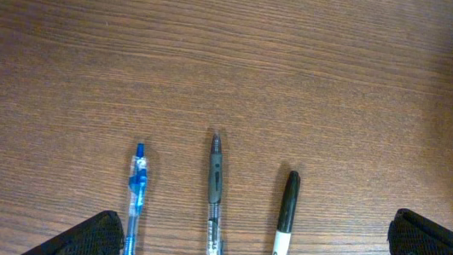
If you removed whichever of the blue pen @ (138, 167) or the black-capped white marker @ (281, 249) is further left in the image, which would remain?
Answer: the black-capped white marker
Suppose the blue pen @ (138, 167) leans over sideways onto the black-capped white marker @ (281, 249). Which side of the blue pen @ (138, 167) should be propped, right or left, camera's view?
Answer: right
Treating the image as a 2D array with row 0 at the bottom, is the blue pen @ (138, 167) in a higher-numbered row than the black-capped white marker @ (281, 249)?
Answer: yes
